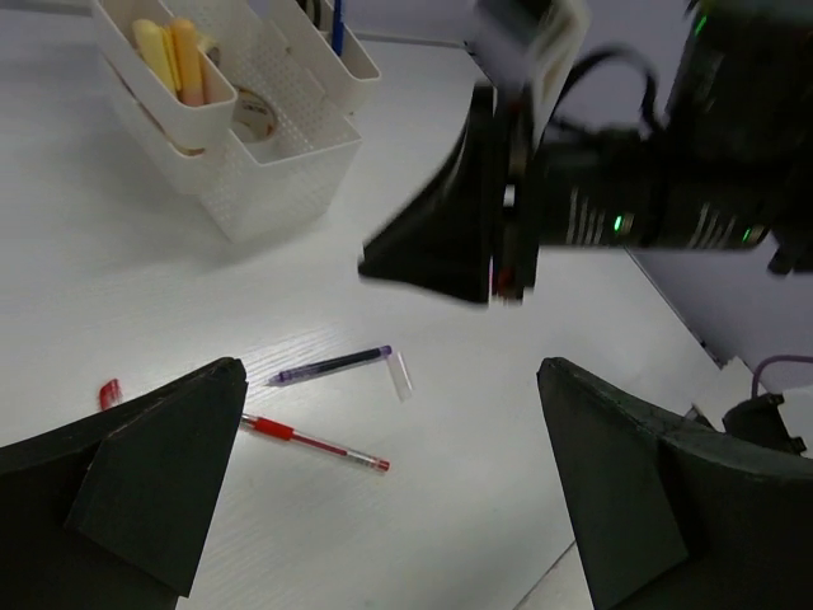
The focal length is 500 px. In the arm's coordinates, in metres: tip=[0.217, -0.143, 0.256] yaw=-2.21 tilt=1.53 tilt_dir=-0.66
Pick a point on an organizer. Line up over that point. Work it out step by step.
Organizer: pixel (255, 193)
Spot straight below the gripper: (236, 533)
Error right in the image: about -0.046 m, after correcting for the viewing angle (in raw pixels, the point is right of the landing spot)
Error up in the image: about 0.238 m
Image right, in the arm's axes = (cos(yaw), sin(yaw)) = (cos(-2.21), sin(-2.21)) = (-0.597, -0.803)
Image up, in the arm's axes = (-sin(yaw), cos(yaw)) = (0.803, -0.597)
Move = error right * image right + error up * image up = -0.046 * (-0.597, -0.803) + 0.238 * (0.803, -0.597) = (0.219, -0.105) m
Goal = tip + move = (0.217, -0.143) + (0.219, -0.105) = (0.436, -0.248) m
Distance to move = sqrt(0.219^2 + (-0.105)^2) = 0.243 m
Lined up before moving (within 0.02 m)? 0.243 >= 0.02, so no
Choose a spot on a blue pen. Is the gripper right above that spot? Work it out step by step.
Blue pen: pixel (337, 41)
Spot straight below the gripper: (236, 533)
Error right in the image: about -0.015 m, after correcting for the viewing angle (in raw pixels, the point is right of the landing spot)
Error up in the image: about 0.400 m
Image right, in the arm's axes = (cos(yaw), sin(yaw)) = (cos(-2.21), sin(-2.21)) = (-0.597, -0.803)
Image up, in the arm's axes = (-sin(yaw), cos(yaw)) = (0.803, -0.597)
Move = error right * image right + error up * image up = -0.015 * (-0.597, -0.803) + 0.400 * (0.803, -0.597) = (0.330, -0.227) m
Goal = tip + move = (0.217, -0.143) + (0.330, -0.227) = (0.547, -0.370) m
Distance to move = sqrt(0.330^2 + (-0.227)^2) = 0.401 m
Lined up (within 0.02 m)? 0.401 >= 0.02, so no
